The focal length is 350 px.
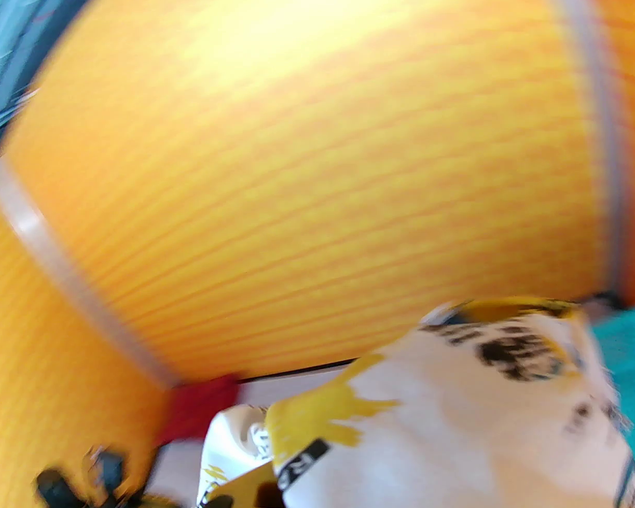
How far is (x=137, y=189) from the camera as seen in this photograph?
1.847ft

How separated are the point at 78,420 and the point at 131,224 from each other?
0.545 metres

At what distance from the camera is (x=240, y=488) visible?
0.196 ft

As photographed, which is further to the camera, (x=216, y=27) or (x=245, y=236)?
(x=245, y=236)

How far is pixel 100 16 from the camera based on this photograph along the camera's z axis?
14.47 inches

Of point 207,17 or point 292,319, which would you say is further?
point 292,319

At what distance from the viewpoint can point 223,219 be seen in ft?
1.869

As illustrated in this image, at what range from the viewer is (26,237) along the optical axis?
0.648 m

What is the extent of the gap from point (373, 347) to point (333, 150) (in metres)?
0.415

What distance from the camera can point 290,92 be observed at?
426mm

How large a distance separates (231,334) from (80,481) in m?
0.609

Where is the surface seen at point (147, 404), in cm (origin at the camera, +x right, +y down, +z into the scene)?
(-50.1, 43.5, 85.8)

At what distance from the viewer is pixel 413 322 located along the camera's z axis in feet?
2.073

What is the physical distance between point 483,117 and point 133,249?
675 mm

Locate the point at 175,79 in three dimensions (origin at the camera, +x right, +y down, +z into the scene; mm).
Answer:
(-209, -261, 433)

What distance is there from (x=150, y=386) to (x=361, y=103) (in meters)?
0.933

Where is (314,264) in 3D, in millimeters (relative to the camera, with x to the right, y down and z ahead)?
(-5, 17, 591)

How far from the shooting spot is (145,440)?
0.799 meters

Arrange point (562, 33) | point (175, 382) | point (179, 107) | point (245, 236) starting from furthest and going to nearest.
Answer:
point (175, 382) → point (245, 236) → point (179, 107) → point (562, 33)

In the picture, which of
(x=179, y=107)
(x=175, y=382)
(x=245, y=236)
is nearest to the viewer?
(x=179, y=107)

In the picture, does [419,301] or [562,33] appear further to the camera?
[419,301]

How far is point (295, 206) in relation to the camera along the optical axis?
0.532 m

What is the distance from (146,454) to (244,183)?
0.828 metres
